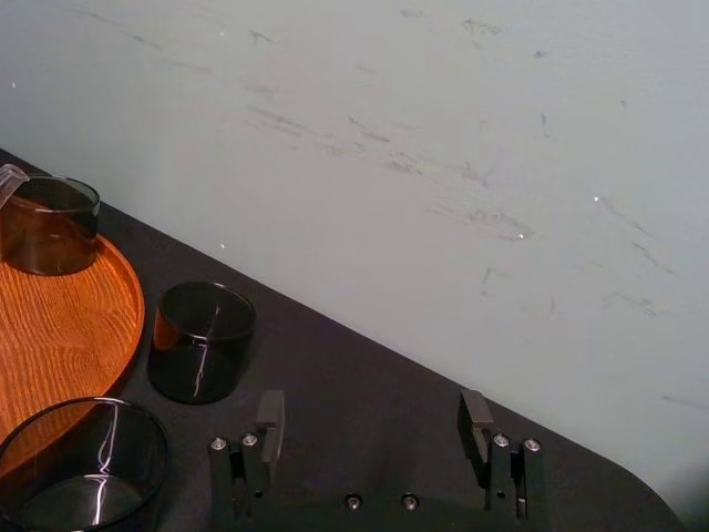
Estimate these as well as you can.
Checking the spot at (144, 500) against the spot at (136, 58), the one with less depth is the spot at (144, 500).
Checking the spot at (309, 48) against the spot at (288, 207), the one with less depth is the spot at (309, 48).
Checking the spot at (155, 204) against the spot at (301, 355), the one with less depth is the spot at (301, 355).
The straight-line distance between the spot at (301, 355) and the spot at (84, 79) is 0.375 m.
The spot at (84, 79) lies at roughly 0.457 m from the camera.
